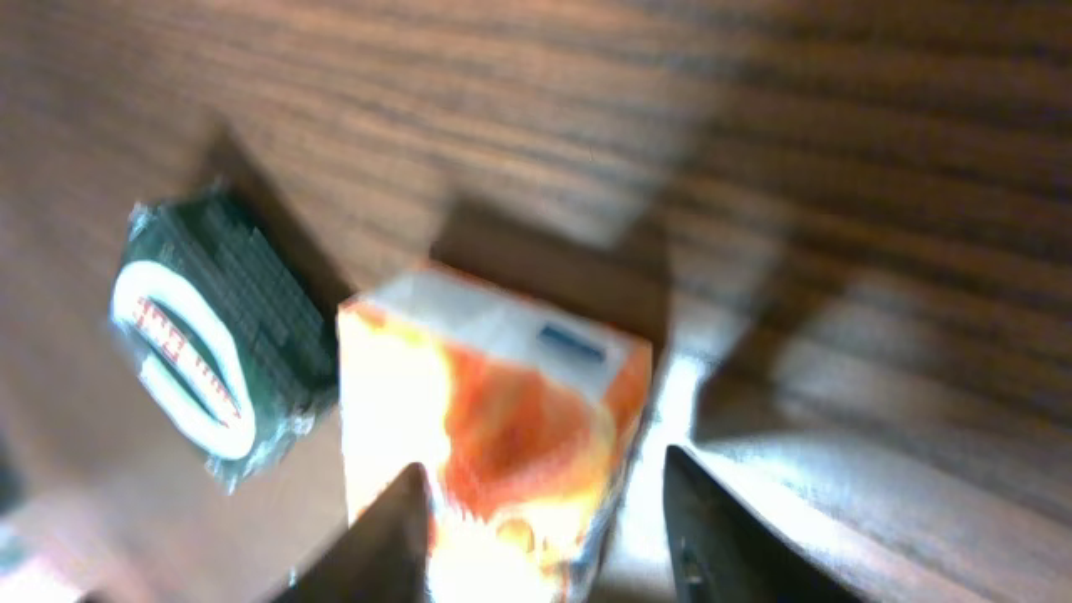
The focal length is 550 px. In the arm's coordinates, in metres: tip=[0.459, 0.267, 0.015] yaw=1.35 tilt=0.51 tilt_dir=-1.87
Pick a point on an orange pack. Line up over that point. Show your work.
Orange pack: pixel (493, 386)
Spot straight below the gripper: (530, 498)
Error right in the picture ≈ -0.005 m
Error up in the picture ≈ 0.023 m
Picture right, in the arm's axes = (cos(yaw), sin(yaw)) = (cos(1.35), sin(1.35)) = (0.219, 0.976)
Picture up, in the arm's axes = (-sin(yaw), cos(yaw)) = (-0.976, 0.219)
Move = error right · picture right + error up · picture up = -0.005 · (0.219, 0.976) + 0.023 · (-0.976, 0.219) = (-0.024, 0.000) m
Goal = tip + move = (0.459, 0.267) + (-0.024, 0.000) = (0.435, 0.267) m
Length of the move = √((-0.024)² + 0.000²) = 0.024 m
Lined up to begin with (within 0.02 m)? 0.024 ≥ 0.02, so no
